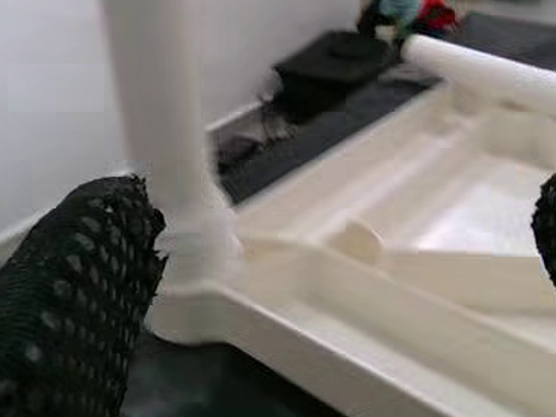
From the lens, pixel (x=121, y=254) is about 8cm away.
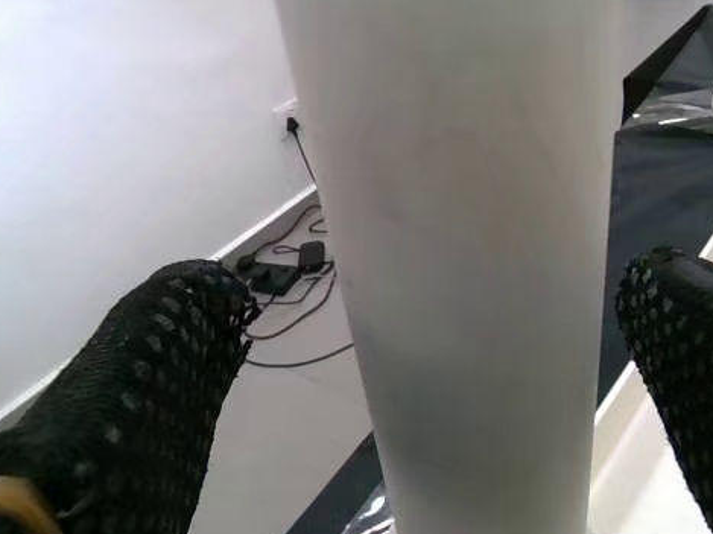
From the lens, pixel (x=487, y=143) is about 6cm away.
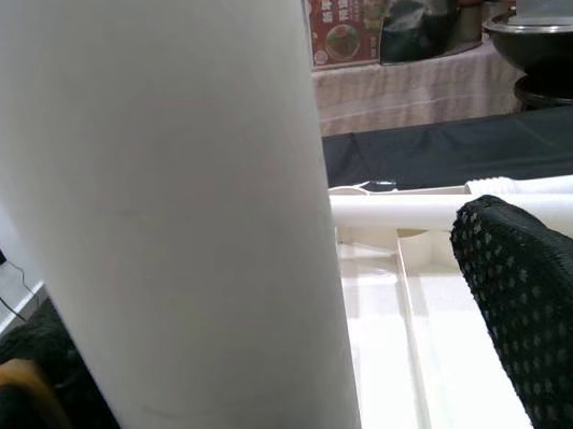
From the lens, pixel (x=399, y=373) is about 23cm away.
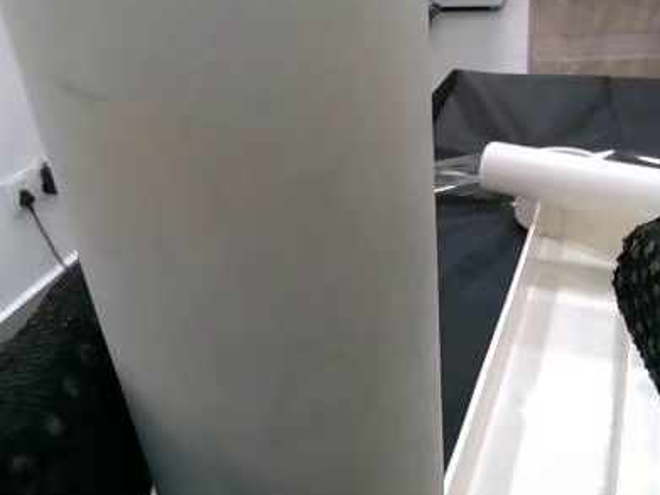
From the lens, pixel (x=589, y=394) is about 25cm away.
